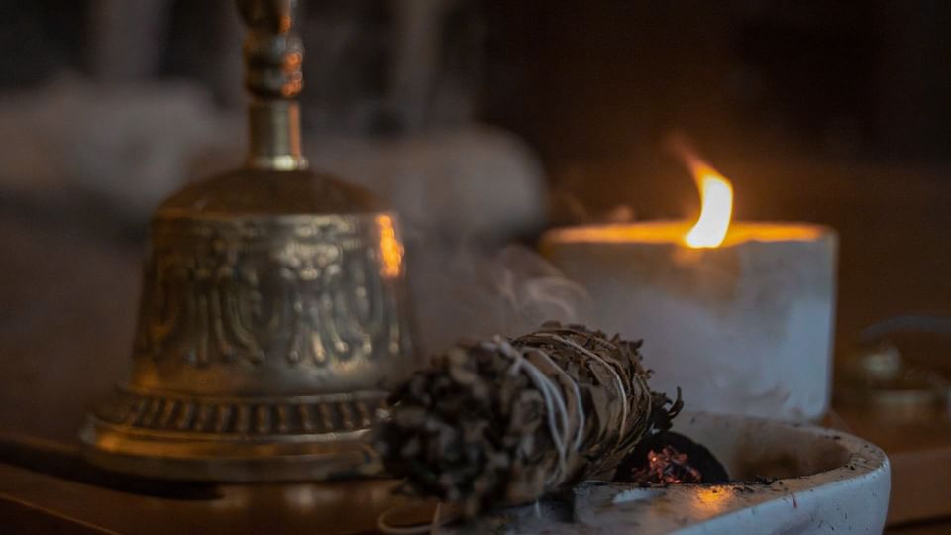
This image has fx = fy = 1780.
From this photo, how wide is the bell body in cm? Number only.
8.7
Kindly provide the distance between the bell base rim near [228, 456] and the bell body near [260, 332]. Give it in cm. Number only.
4.2
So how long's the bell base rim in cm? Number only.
9.1
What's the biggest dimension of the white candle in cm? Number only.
9.9
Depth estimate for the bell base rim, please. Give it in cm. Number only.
53.8
